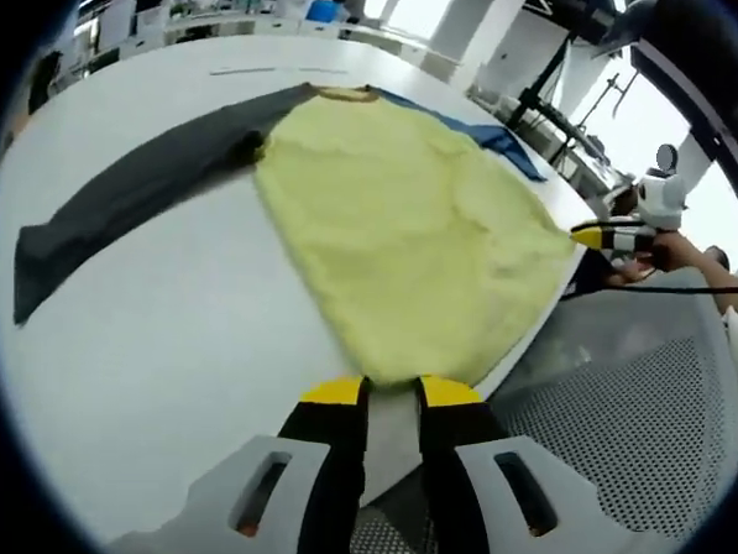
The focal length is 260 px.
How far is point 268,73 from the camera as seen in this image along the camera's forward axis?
33.4 cm

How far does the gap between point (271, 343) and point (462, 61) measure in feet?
14.434

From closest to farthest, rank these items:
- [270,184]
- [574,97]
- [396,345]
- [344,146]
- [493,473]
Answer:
[493,473]
[396,345]
[270,184]
[344,146]
[574,97]

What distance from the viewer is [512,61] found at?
2.890m

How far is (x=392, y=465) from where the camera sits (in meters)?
0.107

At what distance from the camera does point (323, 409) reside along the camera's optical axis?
83 mm

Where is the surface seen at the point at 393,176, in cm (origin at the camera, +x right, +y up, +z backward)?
(2.3, 9.6, -23.6)

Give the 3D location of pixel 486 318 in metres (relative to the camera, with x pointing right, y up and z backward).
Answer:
(0.082, -0.030, -0.171)

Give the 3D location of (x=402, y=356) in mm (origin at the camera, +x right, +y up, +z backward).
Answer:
(18, -44, -140)

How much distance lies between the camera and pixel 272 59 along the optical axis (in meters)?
0.393

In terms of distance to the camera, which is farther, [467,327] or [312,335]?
[467,327]

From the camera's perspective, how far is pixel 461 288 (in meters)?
0.180

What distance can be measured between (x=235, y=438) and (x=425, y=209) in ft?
0.710

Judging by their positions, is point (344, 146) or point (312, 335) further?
point (344, 146)

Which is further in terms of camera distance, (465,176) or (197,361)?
(465,176)

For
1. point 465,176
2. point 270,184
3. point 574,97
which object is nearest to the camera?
point 270,184

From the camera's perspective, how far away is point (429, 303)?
16.6 cm

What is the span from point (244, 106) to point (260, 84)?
0.102 meters

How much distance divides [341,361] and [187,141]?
245mm

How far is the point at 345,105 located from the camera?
305mm

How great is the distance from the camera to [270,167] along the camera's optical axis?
0.192 m

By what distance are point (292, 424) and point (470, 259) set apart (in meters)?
0.179

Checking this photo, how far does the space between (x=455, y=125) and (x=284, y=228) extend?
0.402 meters
